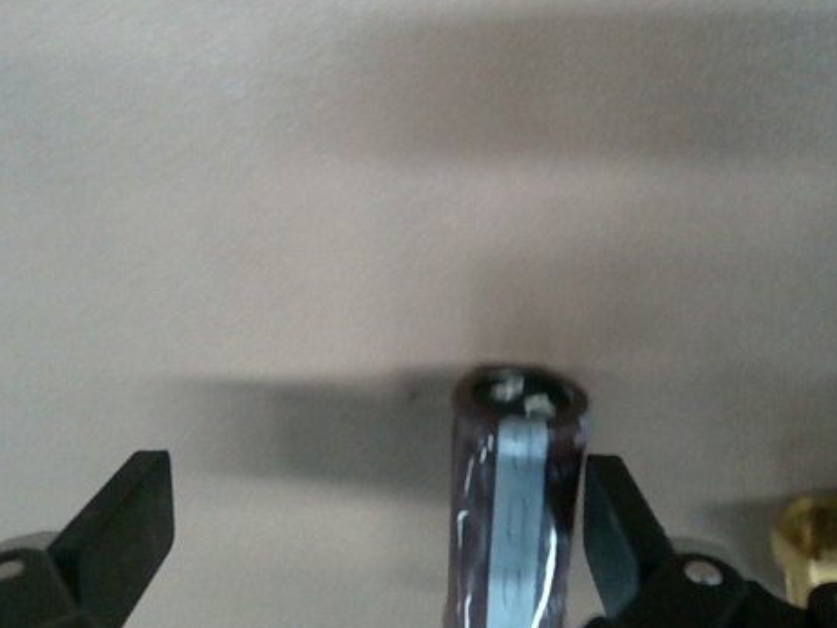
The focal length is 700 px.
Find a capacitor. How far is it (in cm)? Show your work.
Pixel: (521, 417)
Endpoints: (453, 507), (574, 512)
Apparent size = sqrt((574 - 453)^2 + (512 - 507)^2) = 121 px
Actual size ≈ 2.5 cm
Depth = focal length * actual size / apparent size = 700 * 2.5 / 121 = 14.5 cm
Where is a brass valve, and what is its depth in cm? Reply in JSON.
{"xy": [832, 536], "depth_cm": 14.9}
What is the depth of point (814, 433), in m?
0.16
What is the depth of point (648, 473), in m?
0.17
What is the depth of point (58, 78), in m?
0.16
